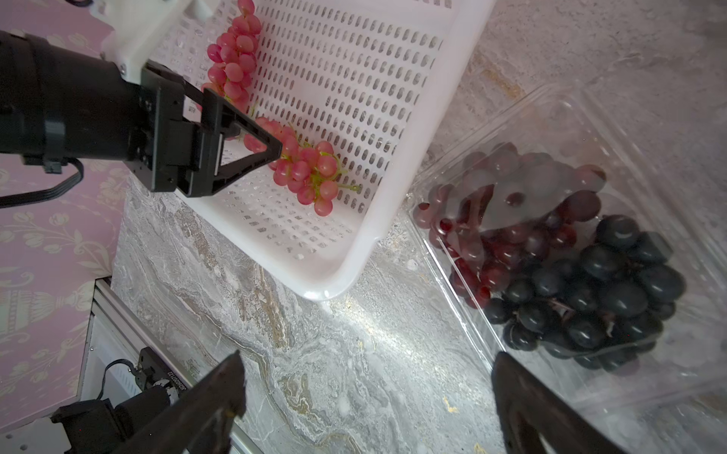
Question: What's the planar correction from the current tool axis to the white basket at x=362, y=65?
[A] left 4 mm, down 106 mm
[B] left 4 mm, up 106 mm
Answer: B

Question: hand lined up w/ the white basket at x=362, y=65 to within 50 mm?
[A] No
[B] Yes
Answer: A

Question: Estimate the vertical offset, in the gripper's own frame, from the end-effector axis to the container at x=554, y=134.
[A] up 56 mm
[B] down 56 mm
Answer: A

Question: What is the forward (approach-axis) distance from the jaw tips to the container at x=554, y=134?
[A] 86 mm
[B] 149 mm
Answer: B

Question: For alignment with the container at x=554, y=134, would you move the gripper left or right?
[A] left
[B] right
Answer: B

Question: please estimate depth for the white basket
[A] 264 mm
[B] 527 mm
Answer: A

